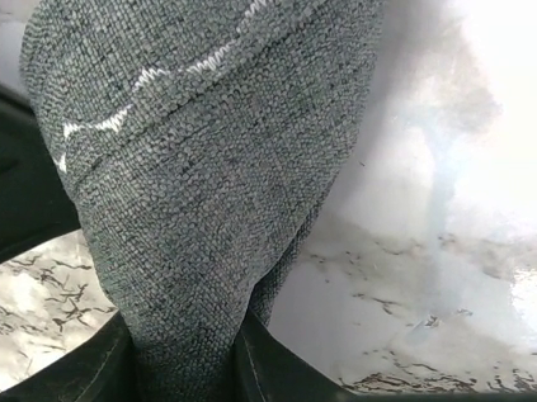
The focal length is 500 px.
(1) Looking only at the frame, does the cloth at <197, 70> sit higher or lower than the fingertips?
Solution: higher
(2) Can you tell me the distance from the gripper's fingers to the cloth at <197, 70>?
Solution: approx. 82 mm
